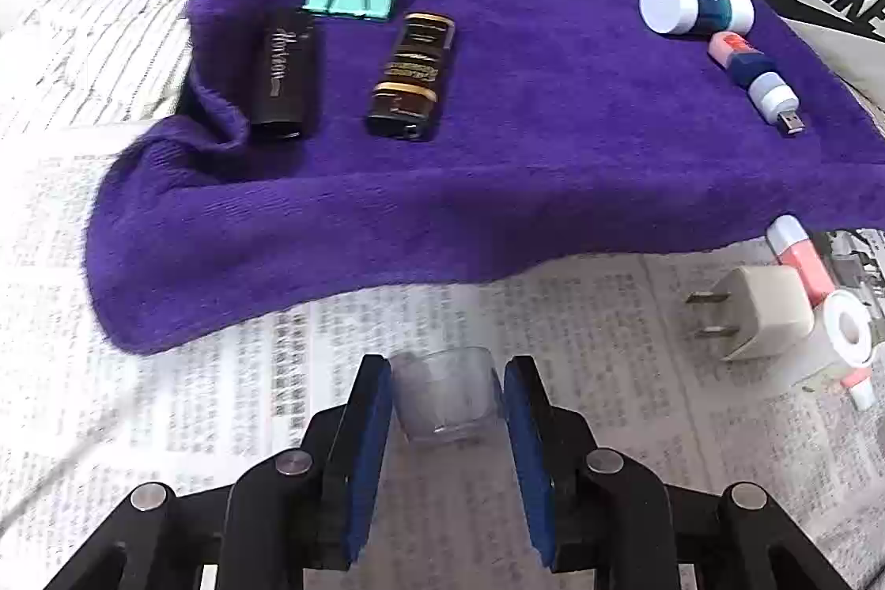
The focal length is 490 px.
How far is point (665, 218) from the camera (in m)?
0.143
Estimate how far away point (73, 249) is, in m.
0.134
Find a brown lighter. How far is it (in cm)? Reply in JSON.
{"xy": [413, 77], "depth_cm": 17.7}
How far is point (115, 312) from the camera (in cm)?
11.5
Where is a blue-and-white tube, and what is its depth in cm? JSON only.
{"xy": [691, 1], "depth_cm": 22.3}
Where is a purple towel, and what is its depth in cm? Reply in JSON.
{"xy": [533, 139], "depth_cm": 18.0}
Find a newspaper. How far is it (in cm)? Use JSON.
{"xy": [295, 409], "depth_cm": 12.1}
